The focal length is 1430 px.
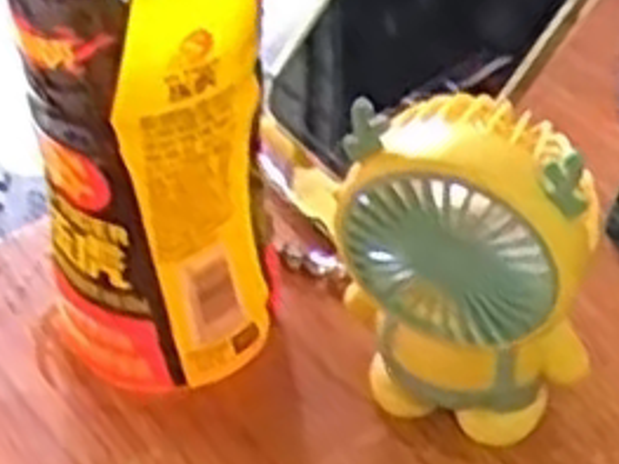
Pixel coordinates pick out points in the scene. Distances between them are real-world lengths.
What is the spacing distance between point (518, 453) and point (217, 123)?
0.14m

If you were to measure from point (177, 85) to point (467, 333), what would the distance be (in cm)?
10.8

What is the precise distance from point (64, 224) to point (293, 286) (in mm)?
94

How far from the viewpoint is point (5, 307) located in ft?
1.57

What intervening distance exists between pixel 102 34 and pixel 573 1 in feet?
0.49

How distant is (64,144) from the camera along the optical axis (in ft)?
1.30

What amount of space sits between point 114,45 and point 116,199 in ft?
0.18

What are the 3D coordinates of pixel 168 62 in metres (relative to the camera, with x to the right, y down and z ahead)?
(-0.036, -0.043, 0.361)

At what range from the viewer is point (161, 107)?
37.0 centimetres

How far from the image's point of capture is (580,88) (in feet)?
1.74

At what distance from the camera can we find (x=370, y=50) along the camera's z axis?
47.5 centimetres

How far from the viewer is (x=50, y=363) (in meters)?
0.46

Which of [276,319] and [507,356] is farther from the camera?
[276,319]

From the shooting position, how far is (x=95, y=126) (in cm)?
38.0

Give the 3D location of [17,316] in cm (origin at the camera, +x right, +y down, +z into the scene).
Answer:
(-9.8, 2.8, 47.4)

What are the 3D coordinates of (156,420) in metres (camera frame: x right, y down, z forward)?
(-0.048, 0.059, 0.443)

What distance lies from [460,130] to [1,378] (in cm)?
17.6

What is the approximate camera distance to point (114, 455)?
429 millimetres

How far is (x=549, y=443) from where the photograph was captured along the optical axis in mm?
432
